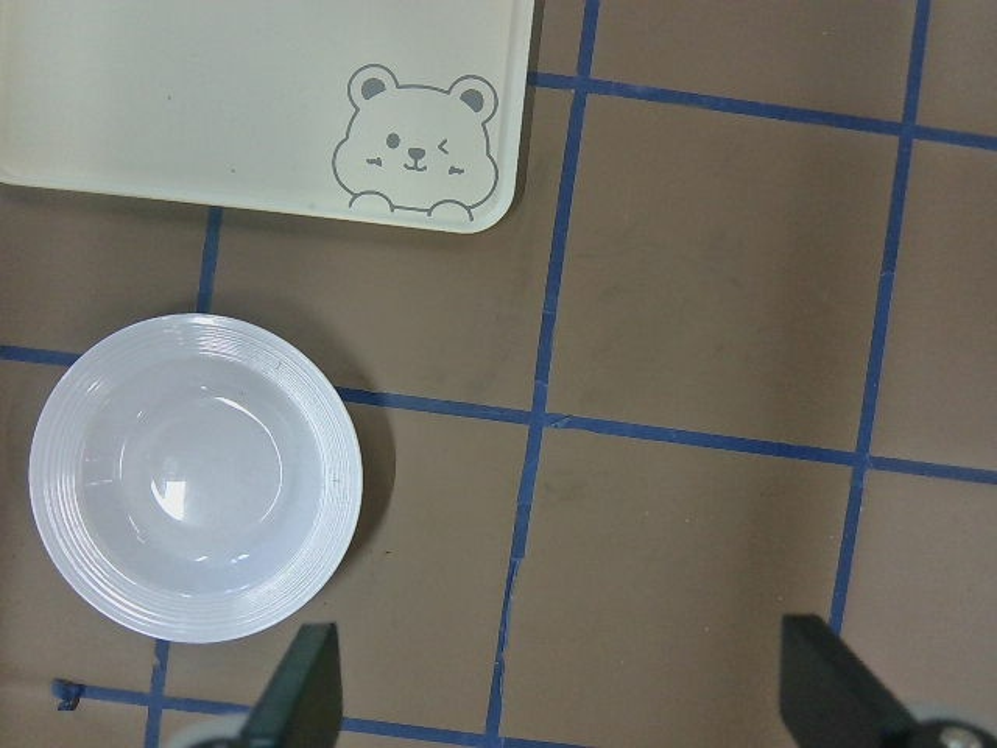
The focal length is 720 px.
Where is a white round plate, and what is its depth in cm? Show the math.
Location: (195, 482)
Endpoints: (30, 478), (360, 478)
Span in pixels = 360 - 30 = 330 px
True span ~ 22.0 cm
Depth = focal length * true span / span in pixels = 720 * 22.0 / 330 = 48.0 cm
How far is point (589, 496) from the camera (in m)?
0.518
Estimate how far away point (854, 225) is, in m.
0.513
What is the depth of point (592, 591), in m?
0.520
